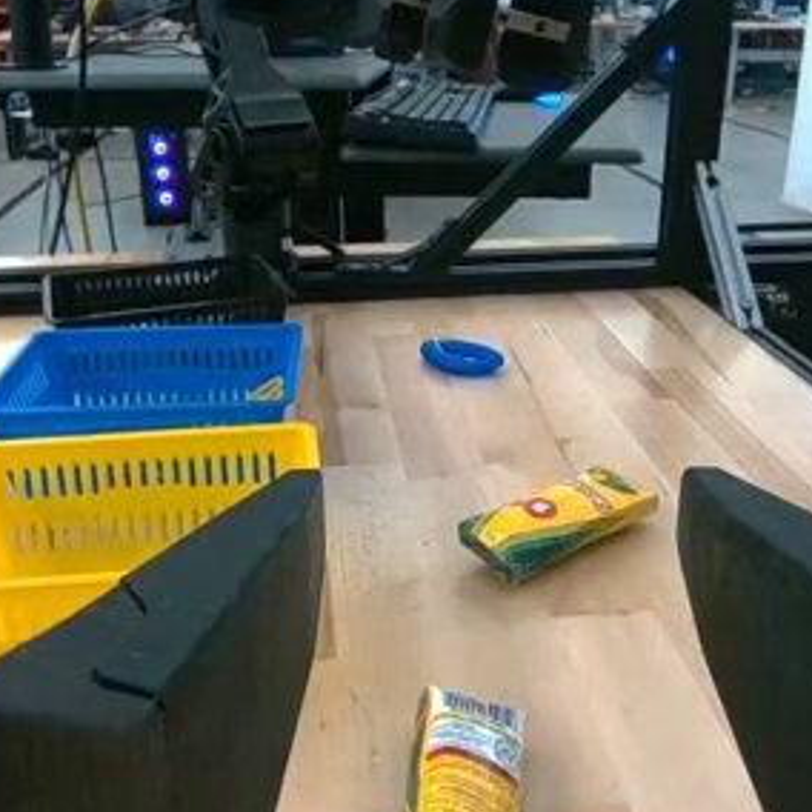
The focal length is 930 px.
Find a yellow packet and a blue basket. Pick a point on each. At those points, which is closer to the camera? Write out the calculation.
Yellow packet: at (470, 730), depth ~ 28.7 cm
Blue basket: at (95, 378), depth ~ 53.2 cm
Compare the depths: 28.7 < 53.2
Answer: yellow packet
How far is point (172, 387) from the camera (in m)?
0.54
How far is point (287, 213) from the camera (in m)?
0.76
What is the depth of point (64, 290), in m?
0.65
